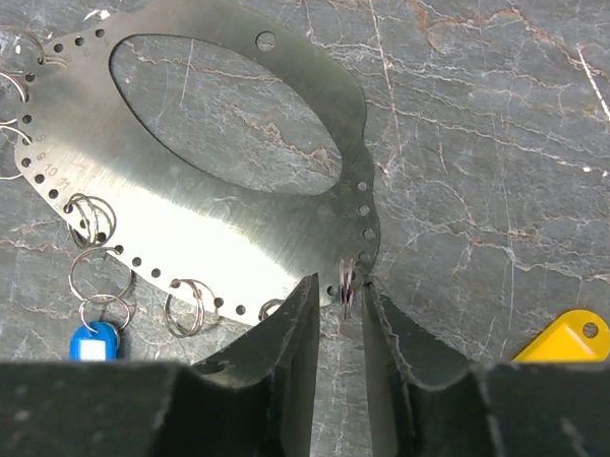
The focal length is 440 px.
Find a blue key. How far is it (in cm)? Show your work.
Location: (94, 345)
Endpoints: (70, 341), (118, 341)
Span in the image = 118 − 70 = 48 px
True span ≈ 2.0 cm
Distance from the camera = focal length × true span ÷ span in the image = 440 × 2.0 ÷ 48 = 18.3 cm
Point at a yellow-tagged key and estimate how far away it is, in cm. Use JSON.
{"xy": [575, 340], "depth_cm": 16.4}
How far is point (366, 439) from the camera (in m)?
0.170
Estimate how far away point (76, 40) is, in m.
0.193
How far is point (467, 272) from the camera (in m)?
0.172
